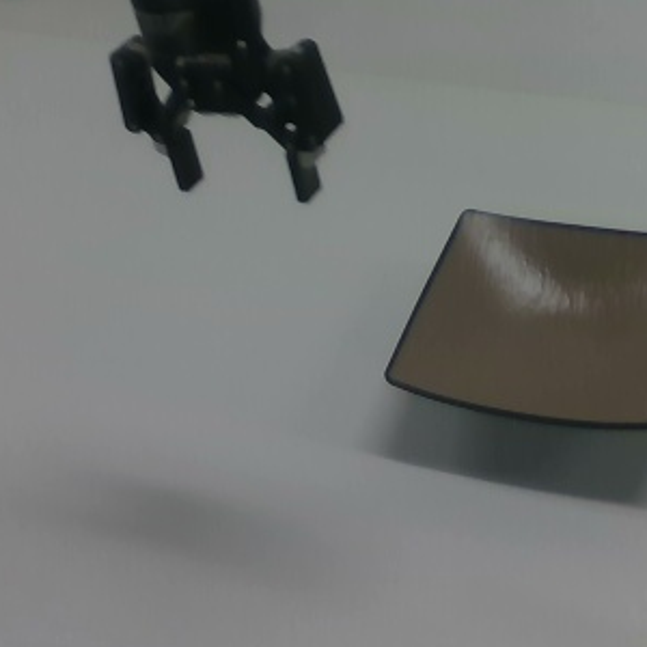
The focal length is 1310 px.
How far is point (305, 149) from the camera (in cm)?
79.9
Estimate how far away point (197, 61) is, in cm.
79.6
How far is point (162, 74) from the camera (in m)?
0.815
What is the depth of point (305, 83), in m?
0.768
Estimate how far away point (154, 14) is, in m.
0.757
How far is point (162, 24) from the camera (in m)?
0.757
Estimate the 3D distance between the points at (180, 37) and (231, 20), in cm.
3.2
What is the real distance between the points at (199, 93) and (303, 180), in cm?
8.3
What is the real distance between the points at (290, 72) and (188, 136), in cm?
12.5
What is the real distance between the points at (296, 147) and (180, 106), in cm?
8.0
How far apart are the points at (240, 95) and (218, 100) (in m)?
0.024
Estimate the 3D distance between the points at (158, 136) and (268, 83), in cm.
8.7
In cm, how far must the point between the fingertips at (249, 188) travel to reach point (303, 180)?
5.2
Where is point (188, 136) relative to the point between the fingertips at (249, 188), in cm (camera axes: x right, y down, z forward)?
-4.1, -3.4, 1.2
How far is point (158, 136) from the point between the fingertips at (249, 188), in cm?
6.7
